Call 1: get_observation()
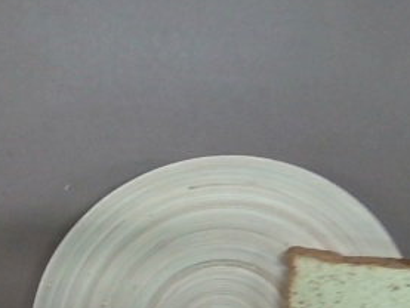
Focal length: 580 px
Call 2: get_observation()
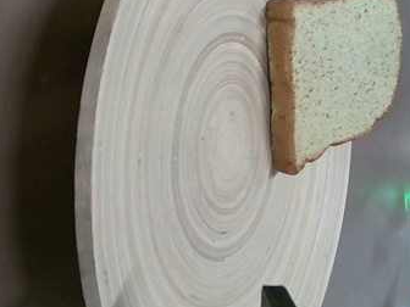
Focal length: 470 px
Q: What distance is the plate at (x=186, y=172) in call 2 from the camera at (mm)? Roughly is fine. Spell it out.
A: Two hundred thirty-nine millimetres
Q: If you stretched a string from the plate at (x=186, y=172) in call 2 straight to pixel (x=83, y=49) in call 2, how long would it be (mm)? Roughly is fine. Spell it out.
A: Eighty-three millimetres
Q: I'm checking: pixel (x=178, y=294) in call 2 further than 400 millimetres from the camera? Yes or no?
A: No
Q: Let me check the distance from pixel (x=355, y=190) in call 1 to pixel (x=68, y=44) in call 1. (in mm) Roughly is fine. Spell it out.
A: Two hundred fifty-one millimetres
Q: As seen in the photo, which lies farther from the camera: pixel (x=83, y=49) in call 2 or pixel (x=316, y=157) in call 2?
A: Pixel (x=316, y=157) in call 2
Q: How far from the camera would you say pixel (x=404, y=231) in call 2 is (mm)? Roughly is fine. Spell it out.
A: Nine hundred forty-seven millimetres
